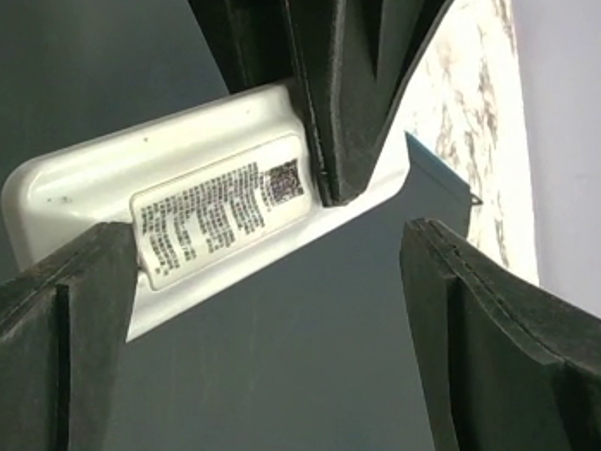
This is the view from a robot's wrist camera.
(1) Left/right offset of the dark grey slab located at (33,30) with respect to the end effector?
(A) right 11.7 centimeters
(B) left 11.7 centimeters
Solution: B
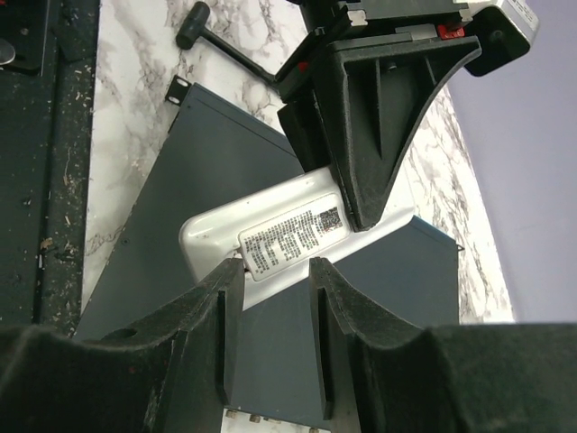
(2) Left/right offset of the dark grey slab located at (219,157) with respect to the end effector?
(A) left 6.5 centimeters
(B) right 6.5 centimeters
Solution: A
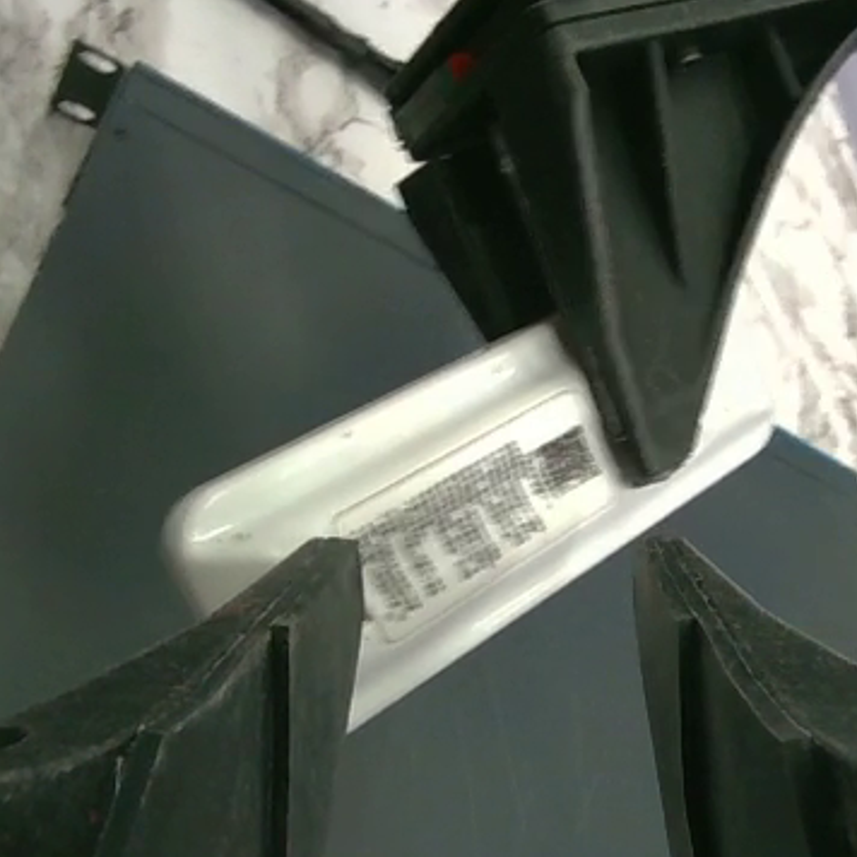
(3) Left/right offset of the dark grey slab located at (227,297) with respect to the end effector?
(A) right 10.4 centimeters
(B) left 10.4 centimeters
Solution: B
